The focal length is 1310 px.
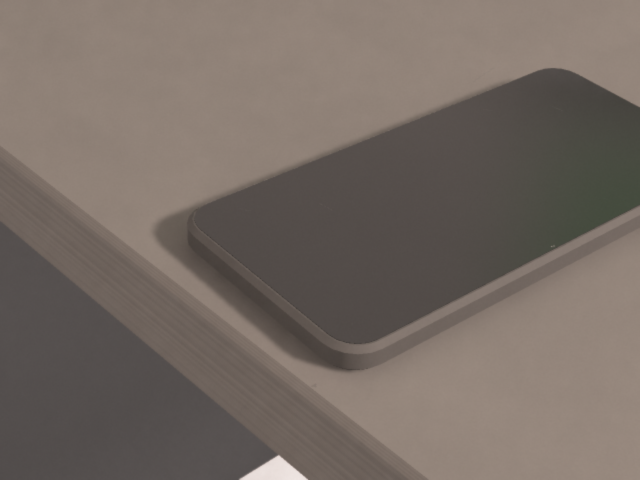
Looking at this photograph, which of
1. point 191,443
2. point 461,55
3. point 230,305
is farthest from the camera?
point 191,443

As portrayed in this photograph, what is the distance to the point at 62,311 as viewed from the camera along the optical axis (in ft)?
3.963

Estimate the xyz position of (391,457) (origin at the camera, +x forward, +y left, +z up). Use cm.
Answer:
(29.9, -1.6, -5.0)

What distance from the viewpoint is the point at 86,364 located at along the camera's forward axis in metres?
1.265

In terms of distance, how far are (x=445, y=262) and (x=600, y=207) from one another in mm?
54

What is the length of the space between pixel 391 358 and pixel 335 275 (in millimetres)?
29

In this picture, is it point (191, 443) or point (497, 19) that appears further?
point (191, 443)

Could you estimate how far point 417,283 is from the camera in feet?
1.105

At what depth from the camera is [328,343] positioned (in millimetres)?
318

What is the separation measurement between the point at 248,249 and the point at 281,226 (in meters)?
0.014

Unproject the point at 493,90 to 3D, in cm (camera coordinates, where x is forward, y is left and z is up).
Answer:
(42.1, -5.6, 4.8)

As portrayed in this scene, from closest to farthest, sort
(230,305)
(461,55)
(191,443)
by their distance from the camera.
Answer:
(230,305) < (461,55) < (191,443)

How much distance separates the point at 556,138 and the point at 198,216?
0.381 feet

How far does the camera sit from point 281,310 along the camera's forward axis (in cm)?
32.9

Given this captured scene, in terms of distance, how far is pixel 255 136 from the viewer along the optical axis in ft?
1.335

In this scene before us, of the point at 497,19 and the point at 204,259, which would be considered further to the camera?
the point at 497,19

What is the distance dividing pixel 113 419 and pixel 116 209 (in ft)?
3.258

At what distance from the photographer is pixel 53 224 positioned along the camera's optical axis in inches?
15.10

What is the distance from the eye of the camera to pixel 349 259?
344 millimetres

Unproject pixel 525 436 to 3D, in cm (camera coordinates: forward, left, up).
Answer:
(30.5, -4.8, -4.6)

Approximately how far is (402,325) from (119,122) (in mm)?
133

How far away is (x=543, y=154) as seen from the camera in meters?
0.391

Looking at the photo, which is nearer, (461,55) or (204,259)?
(204,259)
